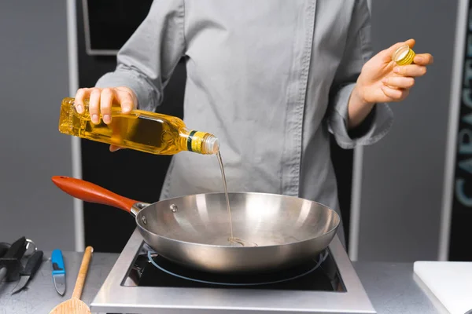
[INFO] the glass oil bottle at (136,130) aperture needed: 63 mm
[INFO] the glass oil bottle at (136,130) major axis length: 257 mm
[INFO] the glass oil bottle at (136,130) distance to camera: 1232 mm
